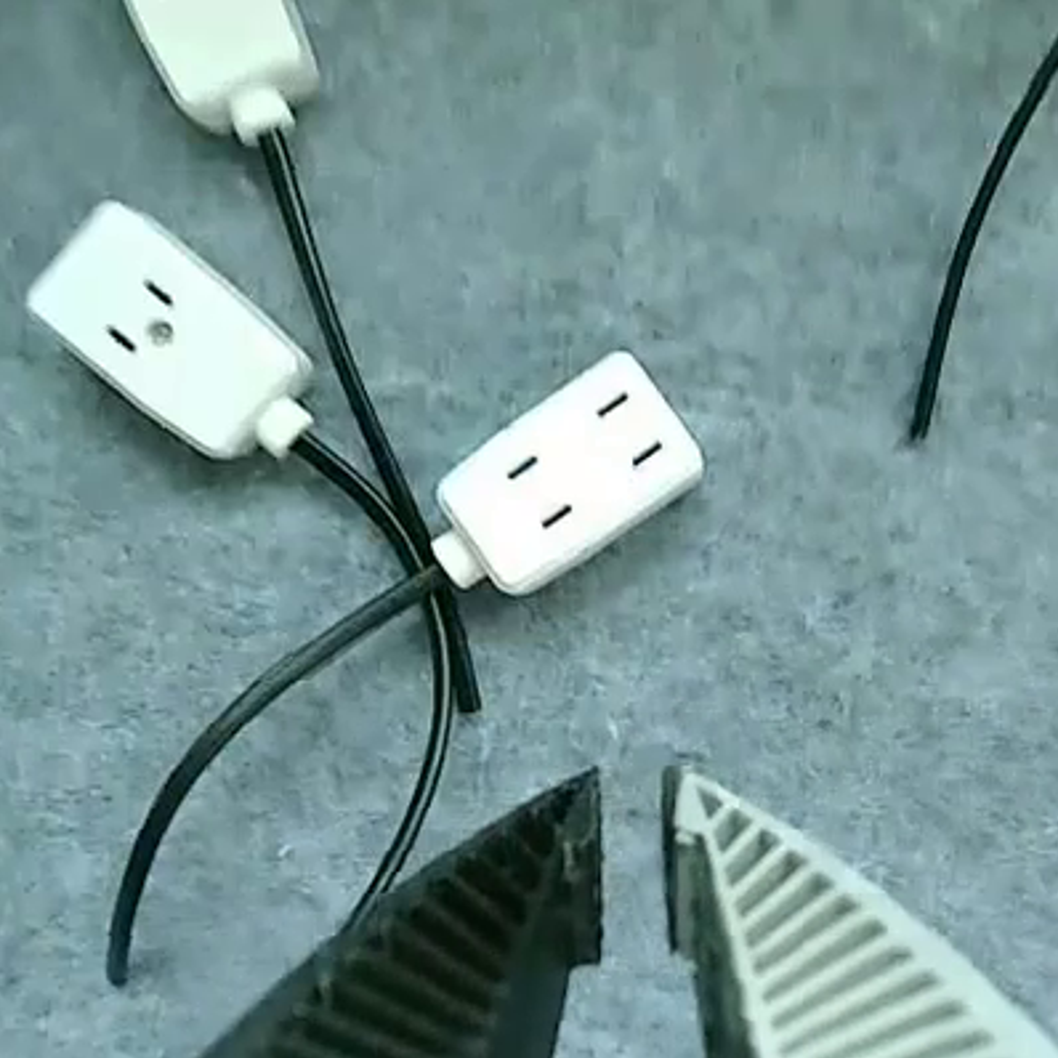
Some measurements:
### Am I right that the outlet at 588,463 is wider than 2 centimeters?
yes

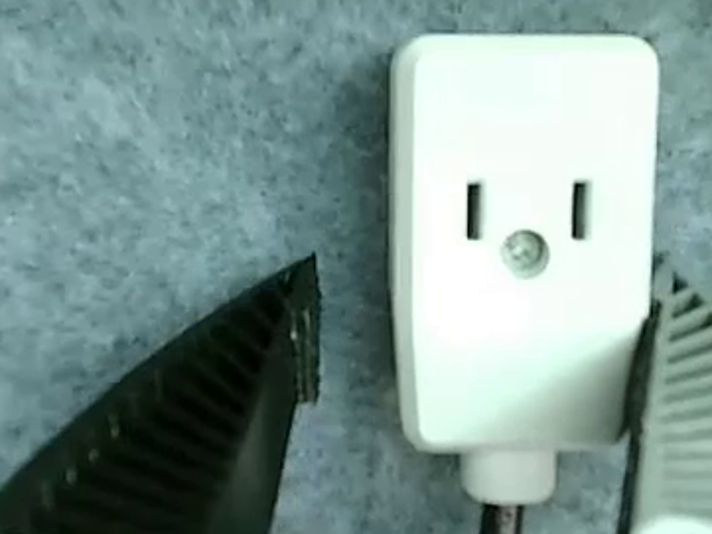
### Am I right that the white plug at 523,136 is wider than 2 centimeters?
yes

